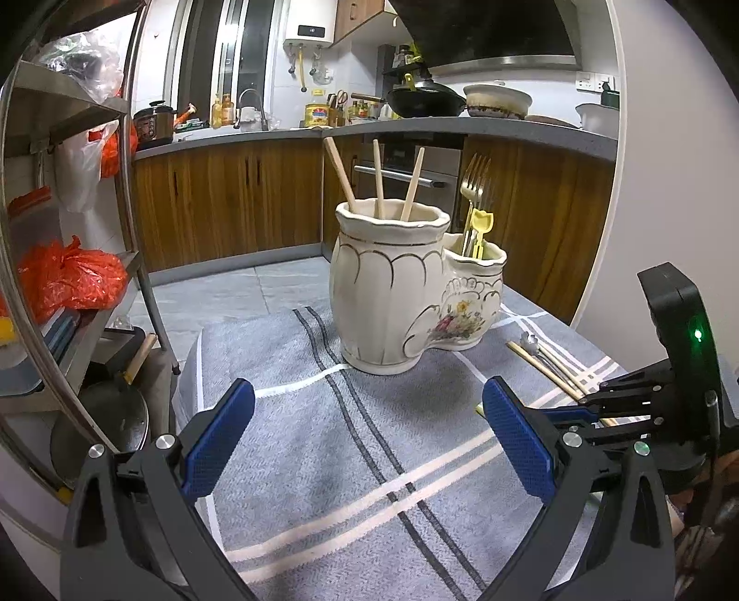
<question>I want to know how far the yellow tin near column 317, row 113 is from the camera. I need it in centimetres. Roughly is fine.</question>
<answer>153</answer>
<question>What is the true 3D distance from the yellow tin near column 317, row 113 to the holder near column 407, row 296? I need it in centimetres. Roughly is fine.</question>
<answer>185</answer>
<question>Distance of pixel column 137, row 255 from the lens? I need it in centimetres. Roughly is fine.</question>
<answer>59</answer>
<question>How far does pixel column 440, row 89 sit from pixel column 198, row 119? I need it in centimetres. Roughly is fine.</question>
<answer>164</answer>
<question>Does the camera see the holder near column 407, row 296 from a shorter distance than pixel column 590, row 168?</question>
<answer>Yes</answer>
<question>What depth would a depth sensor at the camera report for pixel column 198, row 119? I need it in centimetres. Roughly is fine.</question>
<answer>143</answer>
